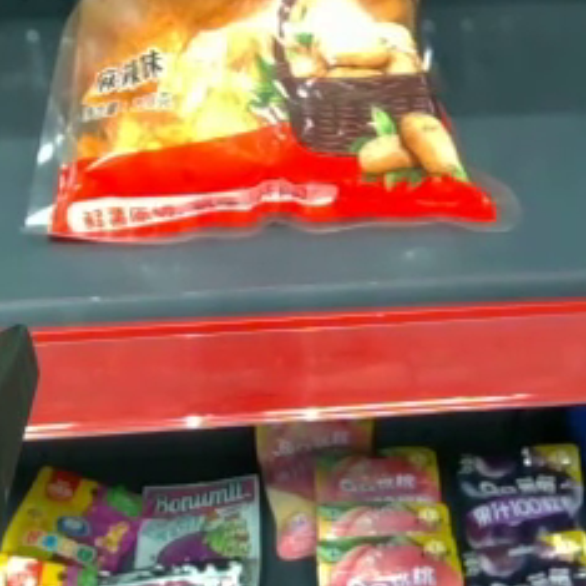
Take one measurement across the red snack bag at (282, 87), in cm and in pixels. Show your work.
True span: about 15.0 cm
Endpoints: (56, 87), (430, 87)
Span in the image = 430 - 56 = 374 px
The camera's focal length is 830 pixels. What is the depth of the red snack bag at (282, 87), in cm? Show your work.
Depth = focal length * true span / span in the image = 830 * 15.0 / 374 = 33.3 cm
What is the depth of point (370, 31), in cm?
31.2
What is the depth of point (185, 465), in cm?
77.7
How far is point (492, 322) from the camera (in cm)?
30.1
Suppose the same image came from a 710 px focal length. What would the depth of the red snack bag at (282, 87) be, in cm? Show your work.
Depth = focal length * true span / span in the image = 710 * 15.0 / 374 = 28.5 cm
